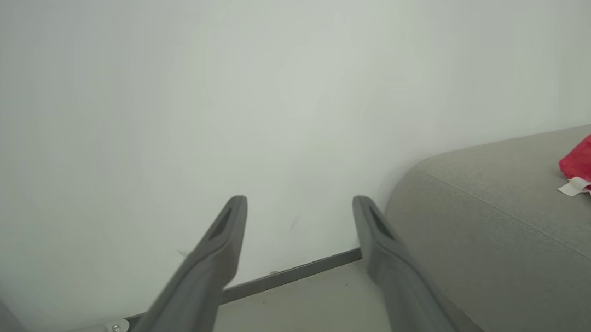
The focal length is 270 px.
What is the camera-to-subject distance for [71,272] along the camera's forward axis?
51.9 centimetres

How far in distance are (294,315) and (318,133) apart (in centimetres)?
43.9

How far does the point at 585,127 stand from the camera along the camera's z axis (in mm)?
762

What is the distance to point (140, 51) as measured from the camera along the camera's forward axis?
0.422 meters

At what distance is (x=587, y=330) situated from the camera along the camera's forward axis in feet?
1.033

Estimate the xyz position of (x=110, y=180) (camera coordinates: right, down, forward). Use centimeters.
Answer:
(-32.7, 2.6, 48.1)

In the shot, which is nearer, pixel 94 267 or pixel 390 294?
pixel 390 294

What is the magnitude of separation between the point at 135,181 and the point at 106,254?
170mm

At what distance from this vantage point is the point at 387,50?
55.5 cm

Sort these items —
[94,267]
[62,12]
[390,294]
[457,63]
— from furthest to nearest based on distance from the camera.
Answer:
[457,63], [94,267], [62,12], [390,294]

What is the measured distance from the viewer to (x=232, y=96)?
1.622 feet

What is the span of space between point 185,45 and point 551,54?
0.956 metres

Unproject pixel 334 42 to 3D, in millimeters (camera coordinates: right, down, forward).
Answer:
(75, -235, 513)

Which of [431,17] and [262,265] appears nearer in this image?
[431,17]

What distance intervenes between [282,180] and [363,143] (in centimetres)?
21.1

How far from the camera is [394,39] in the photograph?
21.62 inches

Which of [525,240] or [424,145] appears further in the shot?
[424,145]

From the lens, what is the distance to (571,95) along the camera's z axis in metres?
0.827

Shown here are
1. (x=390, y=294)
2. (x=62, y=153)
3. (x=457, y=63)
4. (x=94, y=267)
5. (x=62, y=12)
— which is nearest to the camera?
(x=390, y=294)

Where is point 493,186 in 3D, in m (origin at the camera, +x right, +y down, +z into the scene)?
(0.358, 0.037, 0.472)

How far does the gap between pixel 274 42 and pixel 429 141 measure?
474 mm

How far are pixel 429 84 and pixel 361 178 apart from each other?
0.272 metres

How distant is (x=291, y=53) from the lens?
1.632ft
